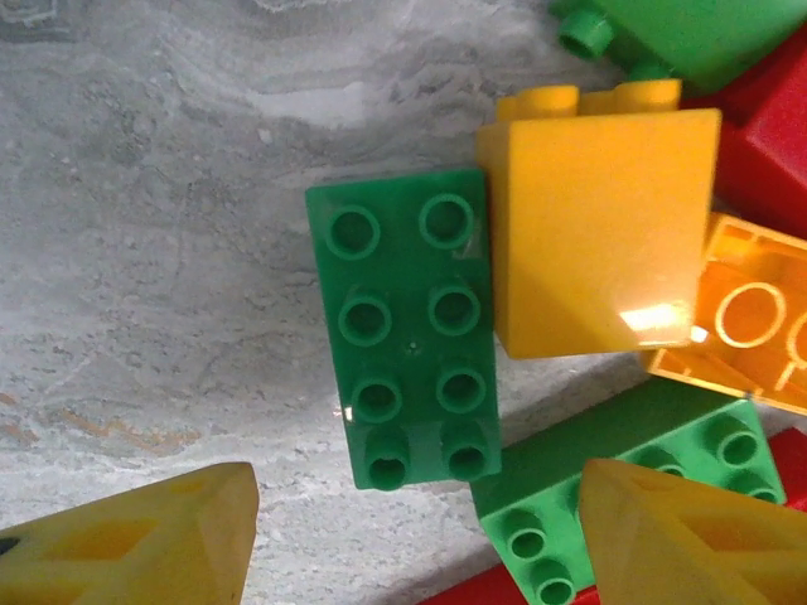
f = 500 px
- If someone behind the camera can't find the green brick at 401,252, should I say check to the right or left of the orange-yellow brick at 600,177?
a. right b. left
- b
- Which way do you tap the green brick at 401,252, right or left in this view, to close the gap between it and the orange-yellow brick at 600,177?
a. left b. right
- b
